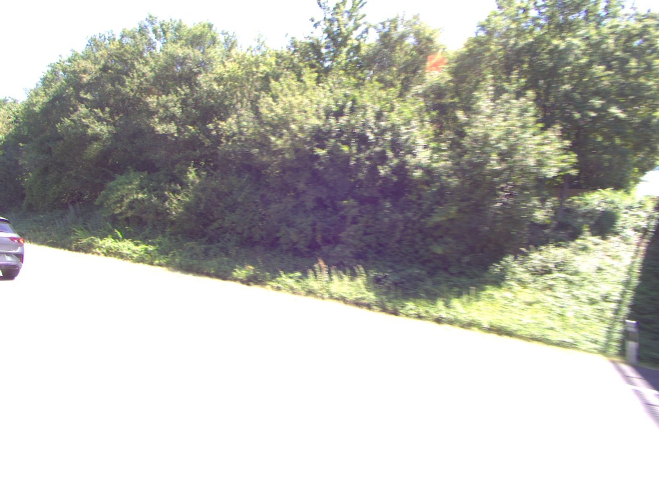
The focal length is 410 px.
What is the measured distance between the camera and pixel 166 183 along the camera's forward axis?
26.7 meters

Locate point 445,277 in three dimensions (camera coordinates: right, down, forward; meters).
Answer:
(4.69, 1.21, 16.55)

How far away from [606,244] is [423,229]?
787 centimetres

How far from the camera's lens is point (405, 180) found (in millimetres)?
19457

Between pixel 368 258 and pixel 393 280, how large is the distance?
10.9 ft

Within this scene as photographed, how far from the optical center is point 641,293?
47.5ft

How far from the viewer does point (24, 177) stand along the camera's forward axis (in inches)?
1474

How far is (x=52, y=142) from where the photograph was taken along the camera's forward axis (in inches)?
1323

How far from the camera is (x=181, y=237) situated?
23278 mm

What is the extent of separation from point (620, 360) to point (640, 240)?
10.6 m

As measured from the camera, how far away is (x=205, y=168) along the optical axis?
27.0 m

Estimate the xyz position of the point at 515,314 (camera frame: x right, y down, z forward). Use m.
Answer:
(6.24, 2.19, 13.79)

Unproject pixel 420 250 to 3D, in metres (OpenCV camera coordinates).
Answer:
(4.08, 0.15, 18.38)

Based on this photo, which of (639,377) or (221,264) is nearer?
(639,377)

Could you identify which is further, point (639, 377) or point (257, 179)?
point (257, 179)

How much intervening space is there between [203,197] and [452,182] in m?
13.5

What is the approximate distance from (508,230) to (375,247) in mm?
6117

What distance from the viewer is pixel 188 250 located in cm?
2269

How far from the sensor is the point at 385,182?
18607mm

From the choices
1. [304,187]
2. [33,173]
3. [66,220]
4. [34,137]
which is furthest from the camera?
[34,137]

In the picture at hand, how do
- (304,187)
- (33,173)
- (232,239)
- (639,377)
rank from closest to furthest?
(639,377), (304,187), (232,239), (33,173)

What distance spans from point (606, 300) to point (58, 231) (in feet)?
108

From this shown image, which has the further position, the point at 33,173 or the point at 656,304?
the point at 33,173
